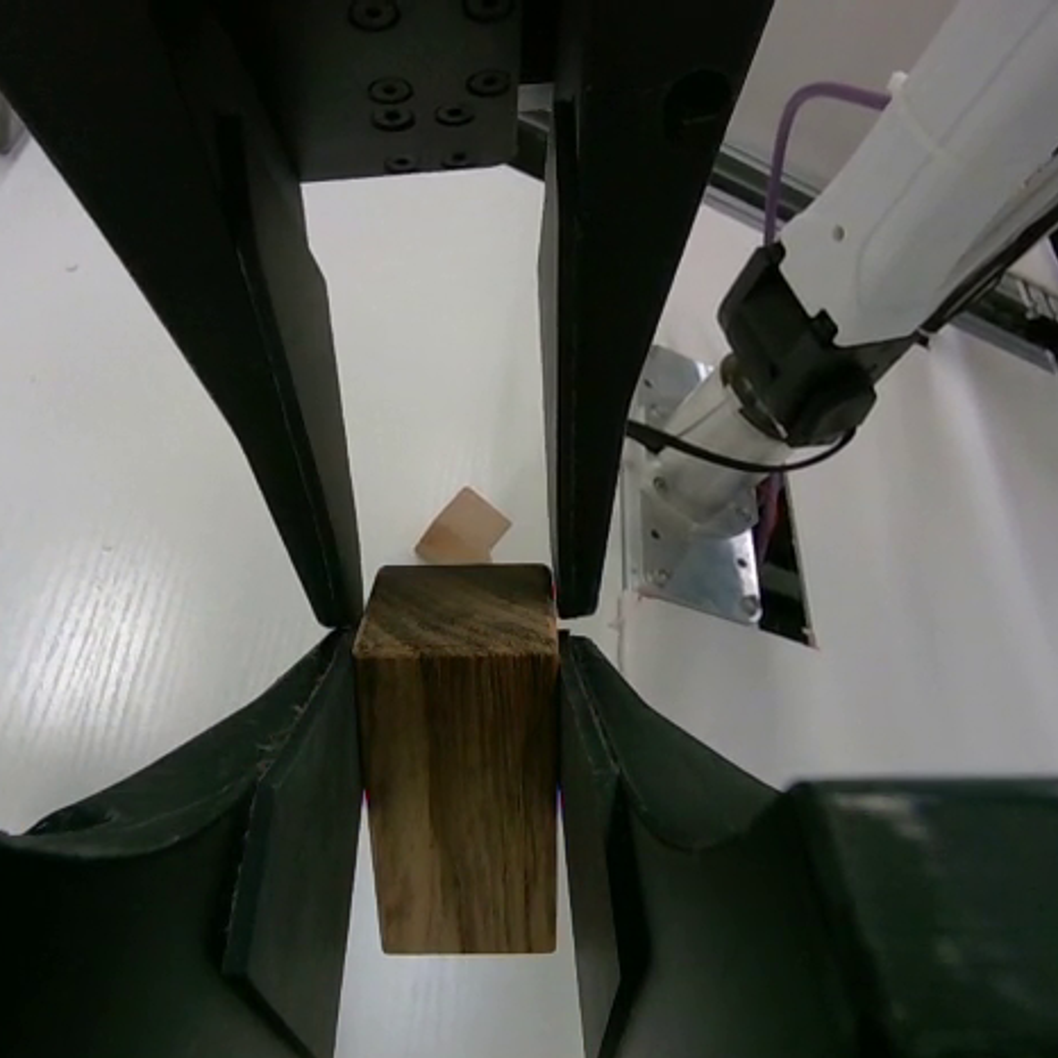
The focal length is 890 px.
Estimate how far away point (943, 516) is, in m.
0.66
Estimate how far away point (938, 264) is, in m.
0.38
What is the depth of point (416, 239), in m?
0.56
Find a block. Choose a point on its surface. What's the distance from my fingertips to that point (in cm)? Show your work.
Where the fingertips would meet: pixel (460, 656), depth ≈ 14.9 cm
Block: pixel (455, 652), depth ≈ 12.9 cm
Ahead = object depth - fingertip depth = 12.9 - 14.9 = -2.0 cm
Right of the fingertips ≈ 0.0 cm
Down from the fingertips ≈ -0.3 cm
Total distance = sqrt(ahead^2 + right^2 + down^2) = sqrt((-2.0)^2 + 0.0^2 + (-0.3)^2) = 2.0 cm
